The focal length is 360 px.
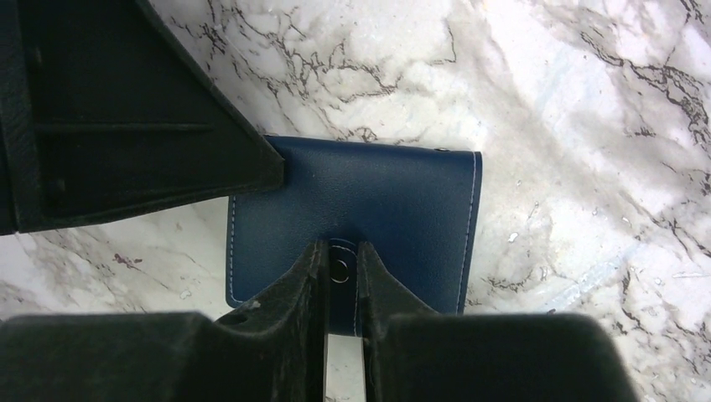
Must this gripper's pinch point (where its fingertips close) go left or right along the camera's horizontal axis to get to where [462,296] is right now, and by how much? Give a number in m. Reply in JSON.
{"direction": "right", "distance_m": 0.049}

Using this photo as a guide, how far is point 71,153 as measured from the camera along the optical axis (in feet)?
0.303

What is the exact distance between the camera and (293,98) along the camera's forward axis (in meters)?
0.158

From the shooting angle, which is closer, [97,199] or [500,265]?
[97,199]

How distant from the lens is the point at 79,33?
8.9 cm

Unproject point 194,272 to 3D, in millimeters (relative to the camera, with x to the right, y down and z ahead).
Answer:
(-78, 33, 173)

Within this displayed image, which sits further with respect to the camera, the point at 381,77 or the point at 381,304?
the point at 381,77

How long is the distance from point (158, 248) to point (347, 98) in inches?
4.48

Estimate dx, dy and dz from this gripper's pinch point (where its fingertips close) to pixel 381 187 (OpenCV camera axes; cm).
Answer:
(1.5, -2.5, -0.2)

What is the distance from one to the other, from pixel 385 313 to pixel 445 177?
0.267 ft

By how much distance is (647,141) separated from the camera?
148 millimetres

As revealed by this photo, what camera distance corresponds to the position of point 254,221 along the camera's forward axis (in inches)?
6.06

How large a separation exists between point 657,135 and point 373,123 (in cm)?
11.7

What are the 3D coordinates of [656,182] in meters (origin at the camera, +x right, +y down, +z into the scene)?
(0.124, -0.009, 0.150)

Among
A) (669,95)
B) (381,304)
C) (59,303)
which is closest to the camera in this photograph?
(381,304)

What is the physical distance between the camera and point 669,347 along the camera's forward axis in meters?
0.158

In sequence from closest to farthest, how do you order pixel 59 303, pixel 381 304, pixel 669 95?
pixel 381 304 < pixel 669 95 < pixel 59 303

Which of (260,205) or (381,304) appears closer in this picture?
(381,304)

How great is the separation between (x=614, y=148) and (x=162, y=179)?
0.564ft

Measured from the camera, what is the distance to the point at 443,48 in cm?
15.0

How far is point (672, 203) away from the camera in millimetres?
150

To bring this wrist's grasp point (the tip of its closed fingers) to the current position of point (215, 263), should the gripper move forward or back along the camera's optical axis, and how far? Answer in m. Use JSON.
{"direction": "forward", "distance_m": 0.022}

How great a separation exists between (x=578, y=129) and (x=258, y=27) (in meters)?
0.142

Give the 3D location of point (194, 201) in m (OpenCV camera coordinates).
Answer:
(-0.053, -0.001, 0.118)

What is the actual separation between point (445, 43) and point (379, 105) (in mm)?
37

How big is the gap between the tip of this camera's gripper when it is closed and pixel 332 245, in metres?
0.006

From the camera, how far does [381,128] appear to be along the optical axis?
0.157 m
